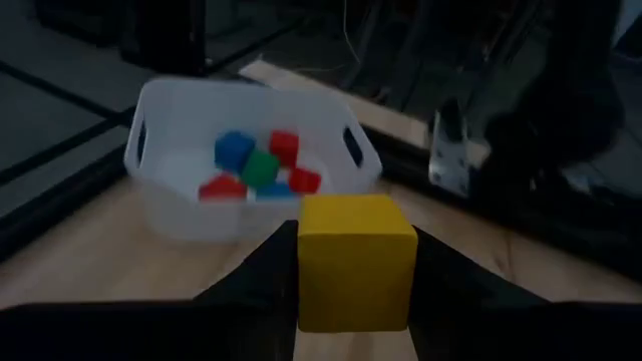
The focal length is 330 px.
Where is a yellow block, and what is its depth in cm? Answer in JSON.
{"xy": [357, 235], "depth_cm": 7.7}
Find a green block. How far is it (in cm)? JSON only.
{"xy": [259, 171], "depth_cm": 31.6}
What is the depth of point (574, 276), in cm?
34.3
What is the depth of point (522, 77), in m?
3.442
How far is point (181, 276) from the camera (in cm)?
24.7
